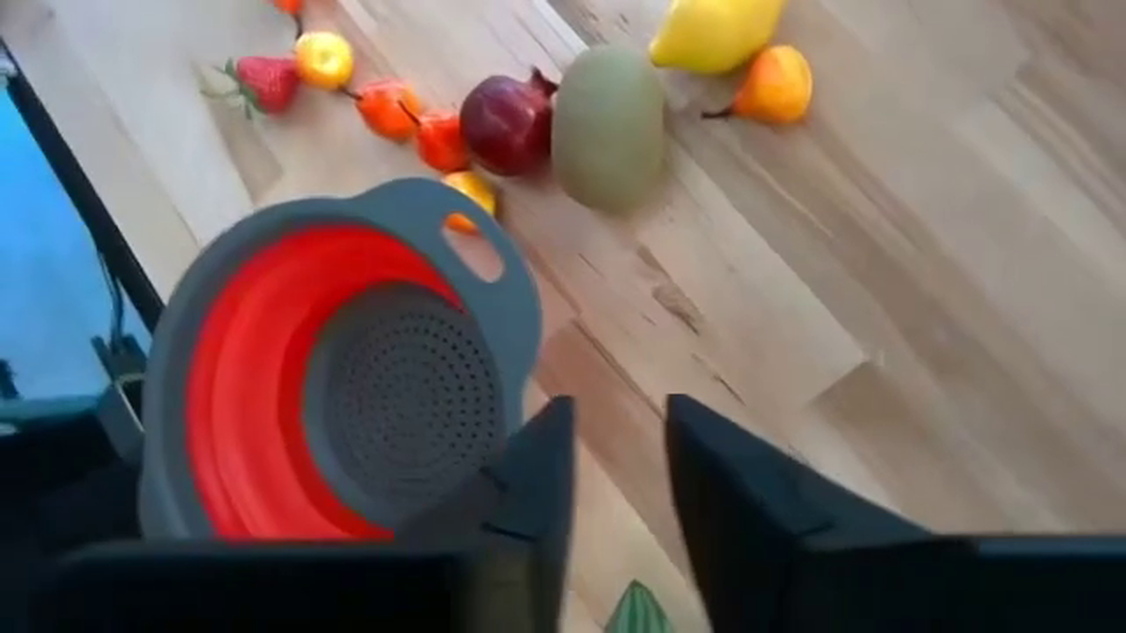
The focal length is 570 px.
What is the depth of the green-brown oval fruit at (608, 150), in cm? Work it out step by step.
Actual span ≈ 7.0 cm
Edges: (608, 46), (608, 210)
Span in the image = 210 − 46 = 164 px
Distance from the camera = focal length × actual span / span in the image = 570 × 7.0 / 164 = 24.3 cm
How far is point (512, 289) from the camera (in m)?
0.22
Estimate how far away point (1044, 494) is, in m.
0.24
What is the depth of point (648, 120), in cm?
24.7
